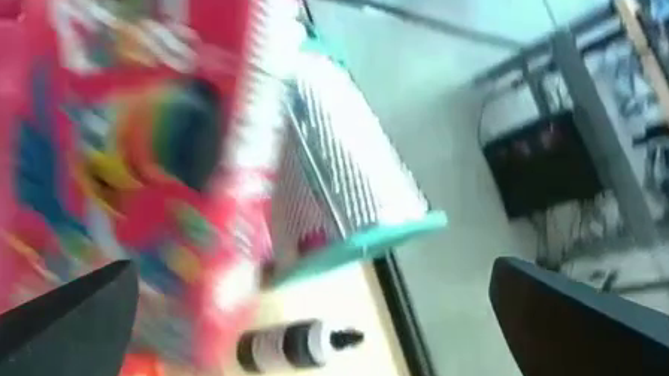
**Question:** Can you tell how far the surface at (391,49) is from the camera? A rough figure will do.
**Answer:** Looks like 248 cm.

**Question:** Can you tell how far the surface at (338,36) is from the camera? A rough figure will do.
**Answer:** Looks like 217 cm.

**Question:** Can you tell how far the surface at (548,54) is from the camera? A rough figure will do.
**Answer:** Looks like 284 cm.

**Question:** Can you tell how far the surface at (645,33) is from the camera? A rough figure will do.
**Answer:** Looks like 254 cm.

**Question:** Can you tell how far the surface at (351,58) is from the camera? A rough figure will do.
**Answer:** Looks like 219 cm.

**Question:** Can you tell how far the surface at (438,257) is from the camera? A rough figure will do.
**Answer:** Looks like 221 cm.

